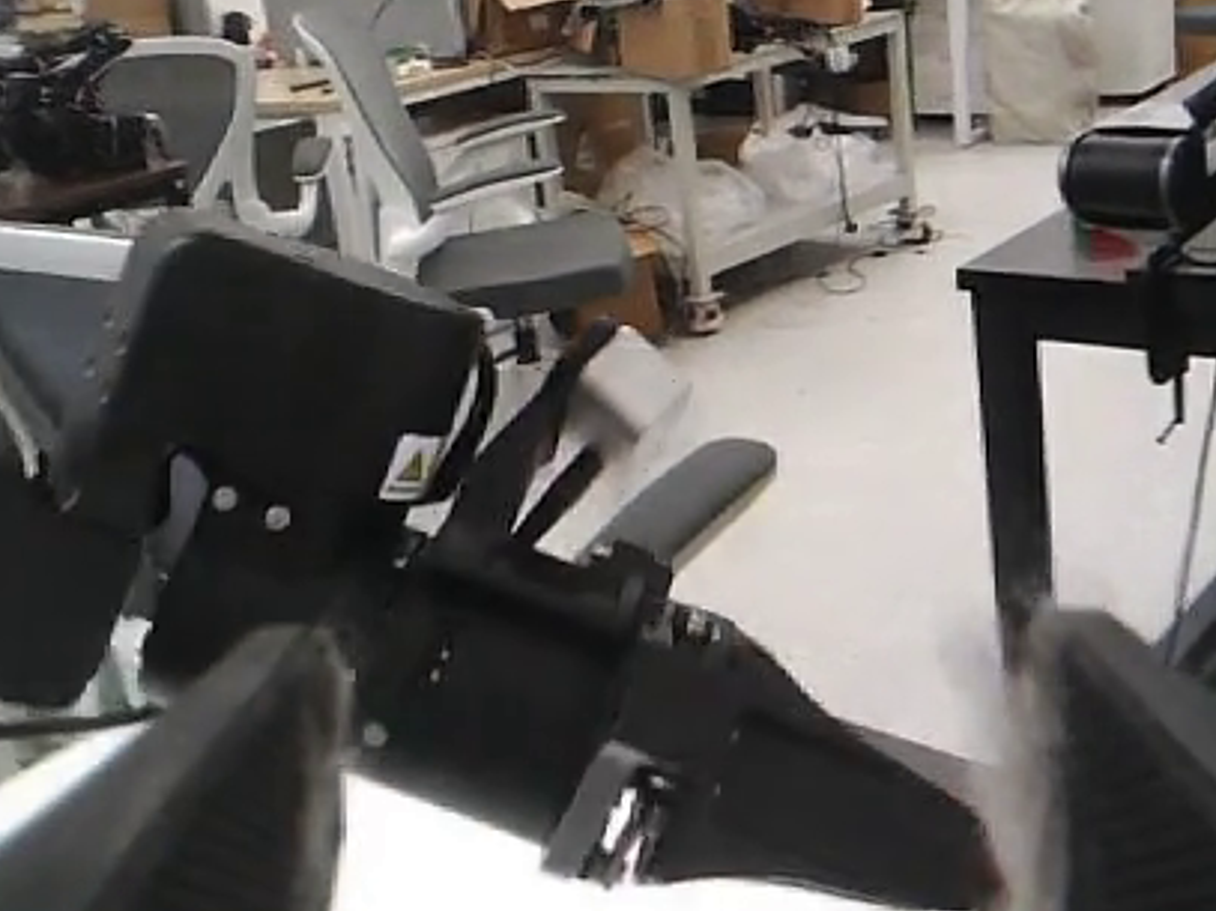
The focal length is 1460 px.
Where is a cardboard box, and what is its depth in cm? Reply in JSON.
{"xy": [676, 37], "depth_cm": 361.0}
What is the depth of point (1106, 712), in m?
0.100
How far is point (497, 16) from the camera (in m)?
3.960
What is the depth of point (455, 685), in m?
0.314
